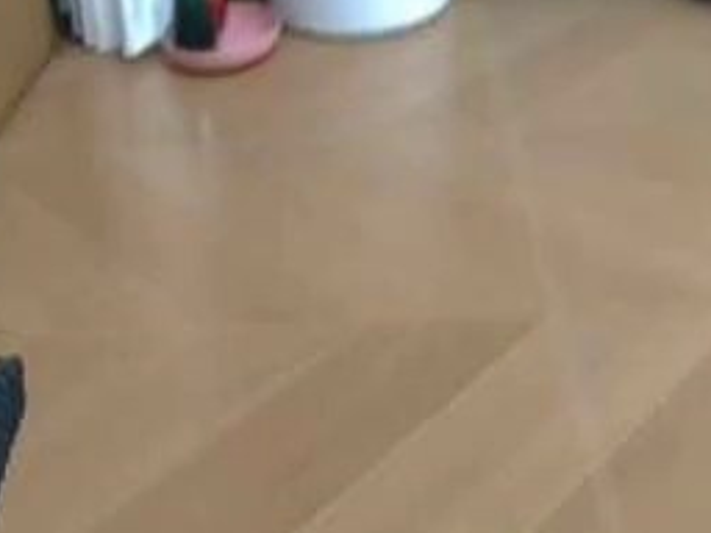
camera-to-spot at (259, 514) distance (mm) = 793
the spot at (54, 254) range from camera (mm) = 1156
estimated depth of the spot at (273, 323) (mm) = 1012
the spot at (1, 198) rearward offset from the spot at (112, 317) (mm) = 243
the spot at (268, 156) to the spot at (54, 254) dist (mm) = 325
